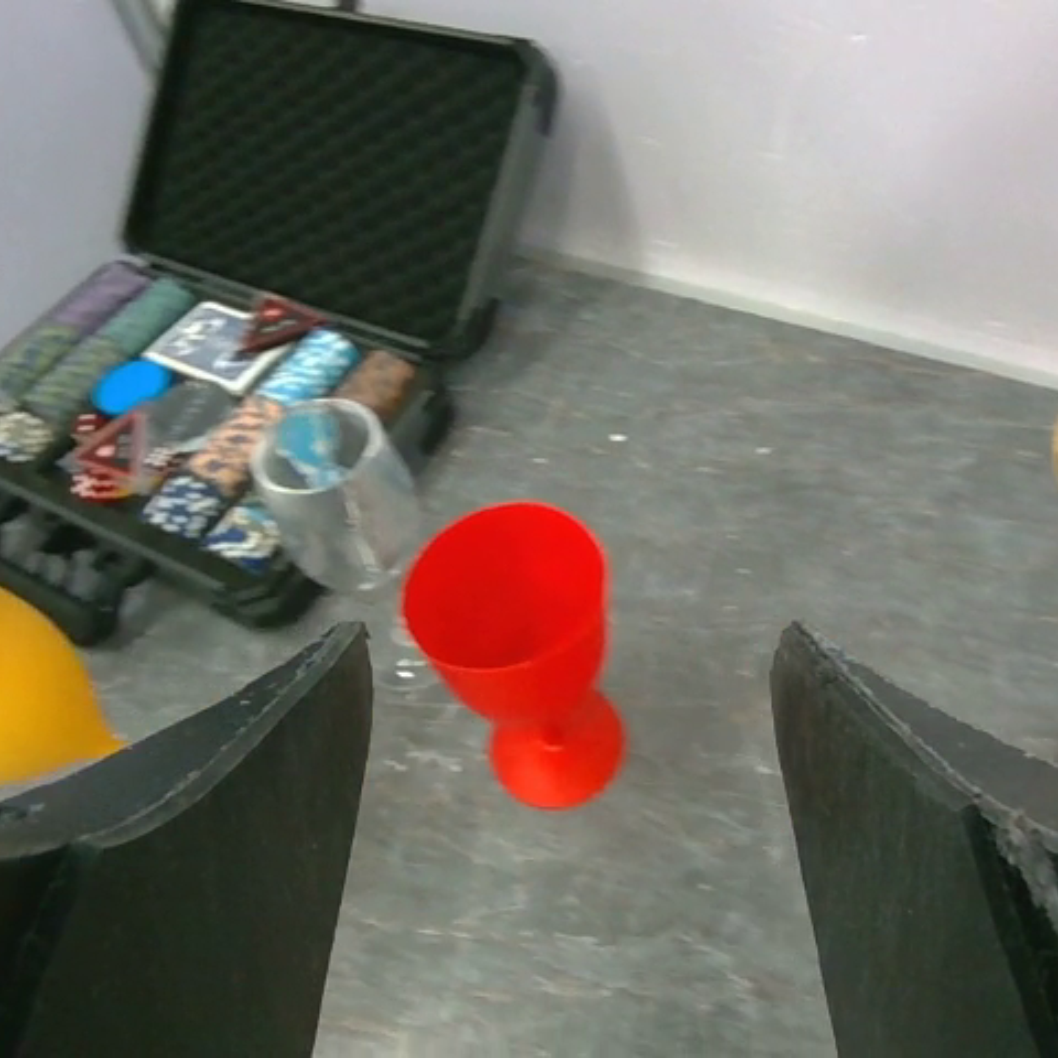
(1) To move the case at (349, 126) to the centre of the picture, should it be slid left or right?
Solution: Right.
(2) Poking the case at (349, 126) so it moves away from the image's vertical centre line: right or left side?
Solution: Right.
